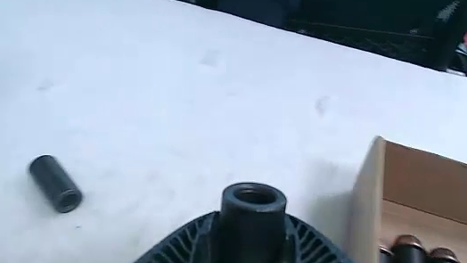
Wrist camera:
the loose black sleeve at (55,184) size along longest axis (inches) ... 1.6
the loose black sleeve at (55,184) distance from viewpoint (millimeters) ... 239
